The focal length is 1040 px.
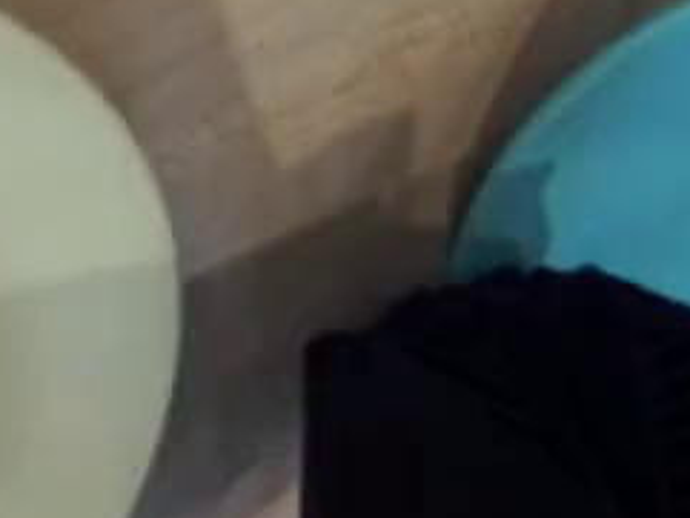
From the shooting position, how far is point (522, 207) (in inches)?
7.75

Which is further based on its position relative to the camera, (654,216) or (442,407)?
(654,216)

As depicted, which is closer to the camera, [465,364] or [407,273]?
[465,364]

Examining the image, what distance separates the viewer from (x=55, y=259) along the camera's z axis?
114 millimetres

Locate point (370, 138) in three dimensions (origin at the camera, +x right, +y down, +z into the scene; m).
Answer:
(0.004, -0.019, 0.163)

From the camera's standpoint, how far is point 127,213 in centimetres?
11.6

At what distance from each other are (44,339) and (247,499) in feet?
0.24

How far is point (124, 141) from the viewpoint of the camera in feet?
0.36

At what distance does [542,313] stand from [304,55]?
6.4 centimetres

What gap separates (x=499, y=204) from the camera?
0.19 metres

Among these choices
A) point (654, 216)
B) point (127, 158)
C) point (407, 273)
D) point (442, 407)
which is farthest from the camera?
point (654, 216)

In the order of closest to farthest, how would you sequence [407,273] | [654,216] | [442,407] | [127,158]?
[127,158] < [442,407] < [407,273] < [654,216]

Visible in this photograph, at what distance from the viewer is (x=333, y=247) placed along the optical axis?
0.17 meters

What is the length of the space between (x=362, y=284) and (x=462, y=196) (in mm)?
23

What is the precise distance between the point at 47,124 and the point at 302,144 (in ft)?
0.18

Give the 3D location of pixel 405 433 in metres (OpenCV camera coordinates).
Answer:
(0.008, 0.024, 0.147)

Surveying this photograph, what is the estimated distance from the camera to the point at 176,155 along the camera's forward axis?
13.2cm

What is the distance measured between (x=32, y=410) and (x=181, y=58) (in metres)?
0.05

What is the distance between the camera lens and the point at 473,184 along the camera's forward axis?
18.6 cm

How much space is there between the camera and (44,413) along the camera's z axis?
4.97 inches

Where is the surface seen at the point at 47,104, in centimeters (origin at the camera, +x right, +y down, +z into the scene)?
(-2.9, -1.5, 10.1)

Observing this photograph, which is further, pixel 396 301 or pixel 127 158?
pixel 396 301

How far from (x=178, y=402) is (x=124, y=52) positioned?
5.9 cm
